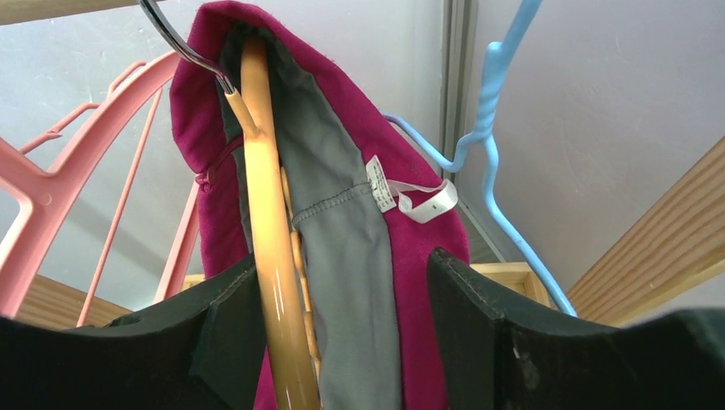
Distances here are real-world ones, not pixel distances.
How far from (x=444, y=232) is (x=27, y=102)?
443 mm

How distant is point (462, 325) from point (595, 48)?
1.085 ft

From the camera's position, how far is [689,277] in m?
0.20

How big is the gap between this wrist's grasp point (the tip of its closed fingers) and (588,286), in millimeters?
265

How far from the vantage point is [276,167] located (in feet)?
0.43

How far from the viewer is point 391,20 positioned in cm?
45.3

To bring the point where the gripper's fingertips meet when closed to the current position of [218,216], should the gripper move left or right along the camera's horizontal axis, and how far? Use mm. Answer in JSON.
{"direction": "left", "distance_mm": 57}

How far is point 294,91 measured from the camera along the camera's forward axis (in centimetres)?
14.7

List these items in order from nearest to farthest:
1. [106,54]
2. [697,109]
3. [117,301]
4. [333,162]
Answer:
1. [333,162]
2. [697,109]
3. [106,54]
4. [117,301]

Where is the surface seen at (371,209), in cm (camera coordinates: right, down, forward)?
(0.5, 0.0, 14.7)

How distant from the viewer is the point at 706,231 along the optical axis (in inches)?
7.17

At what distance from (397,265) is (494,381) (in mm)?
74

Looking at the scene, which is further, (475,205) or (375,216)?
(475,205)

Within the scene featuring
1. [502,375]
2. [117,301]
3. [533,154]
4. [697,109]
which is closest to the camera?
[502,375]

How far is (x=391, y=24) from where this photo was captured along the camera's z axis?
1.491 feet

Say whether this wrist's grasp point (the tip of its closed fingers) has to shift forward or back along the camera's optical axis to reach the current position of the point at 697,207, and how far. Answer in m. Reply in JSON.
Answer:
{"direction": "forward", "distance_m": 0.038}

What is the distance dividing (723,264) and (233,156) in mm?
240

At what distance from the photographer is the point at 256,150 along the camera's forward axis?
12.9 cm

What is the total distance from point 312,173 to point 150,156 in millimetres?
401

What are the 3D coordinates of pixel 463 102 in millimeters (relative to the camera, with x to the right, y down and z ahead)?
(162, -165, 564)

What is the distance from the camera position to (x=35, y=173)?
165 millimetres

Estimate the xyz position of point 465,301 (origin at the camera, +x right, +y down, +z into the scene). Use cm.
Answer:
(2.9, 2.4, 9.8)

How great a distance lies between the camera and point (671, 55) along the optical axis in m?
0.26

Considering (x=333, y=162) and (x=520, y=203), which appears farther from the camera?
(x=520, y=203)

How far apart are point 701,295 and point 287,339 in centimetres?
37.5

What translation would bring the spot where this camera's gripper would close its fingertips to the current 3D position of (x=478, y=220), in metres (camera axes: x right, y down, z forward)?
(0.216, 0.002, 0.503)

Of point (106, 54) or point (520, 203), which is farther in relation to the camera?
point (520, 203)
